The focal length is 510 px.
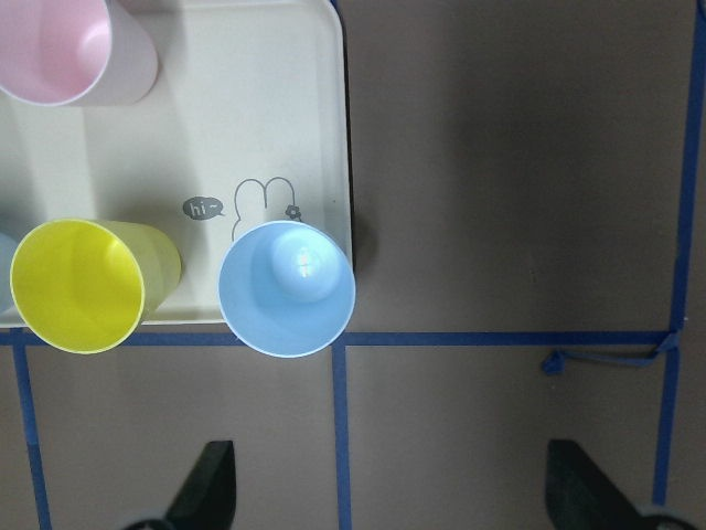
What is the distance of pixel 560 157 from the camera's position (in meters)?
0.345

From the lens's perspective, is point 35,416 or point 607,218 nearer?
point 607,218

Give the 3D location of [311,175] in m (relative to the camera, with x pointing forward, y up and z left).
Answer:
(0.352, 0.063, 0.030)

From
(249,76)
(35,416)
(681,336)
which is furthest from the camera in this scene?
(35,416)

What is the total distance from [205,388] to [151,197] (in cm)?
14.6

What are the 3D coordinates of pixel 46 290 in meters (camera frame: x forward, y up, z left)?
(0.304, -0.014, 0.184)

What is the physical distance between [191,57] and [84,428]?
288mm

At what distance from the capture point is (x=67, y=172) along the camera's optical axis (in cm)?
35.6

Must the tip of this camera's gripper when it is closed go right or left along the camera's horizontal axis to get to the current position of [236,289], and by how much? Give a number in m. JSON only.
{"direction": "left", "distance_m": 0.084}

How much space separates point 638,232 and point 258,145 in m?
0.267

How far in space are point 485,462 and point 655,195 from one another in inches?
8.89

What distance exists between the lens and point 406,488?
15.50 inches

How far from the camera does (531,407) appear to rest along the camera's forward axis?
37.8 centimetres

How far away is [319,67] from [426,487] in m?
0.315

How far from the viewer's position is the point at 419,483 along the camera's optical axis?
39.2 cm

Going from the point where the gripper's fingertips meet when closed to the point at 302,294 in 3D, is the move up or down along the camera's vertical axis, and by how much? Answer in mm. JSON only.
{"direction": "up", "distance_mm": 38}

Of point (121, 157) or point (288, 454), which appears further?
point (288, 454)

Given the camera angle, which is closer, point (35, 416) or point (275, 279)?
point (275, 279)

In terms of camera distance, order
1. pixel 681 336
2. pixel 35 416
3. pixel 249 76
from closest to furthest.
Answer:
pixel 249 76
pixel 681 336
pixel 35 416

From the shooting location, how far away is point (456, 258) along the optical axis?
1.183 ft

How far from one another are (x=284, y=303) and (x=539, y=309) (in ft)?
0.594

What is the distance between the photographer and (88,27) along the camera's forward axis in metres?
0.328

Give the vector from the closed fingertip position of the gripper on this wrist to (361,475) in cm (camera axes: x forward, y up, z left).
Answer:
(23.3, -10.2, 0.8)

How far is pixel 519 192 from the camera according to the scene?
35.0 centimetres

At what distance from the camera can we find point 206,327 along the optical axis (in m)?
0.377

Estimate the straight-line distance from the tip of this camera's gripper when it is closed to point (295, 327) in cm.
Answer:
16.9

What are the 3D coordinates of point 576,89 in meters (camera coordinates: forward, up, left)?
(0.336, 0.117, -0.145)
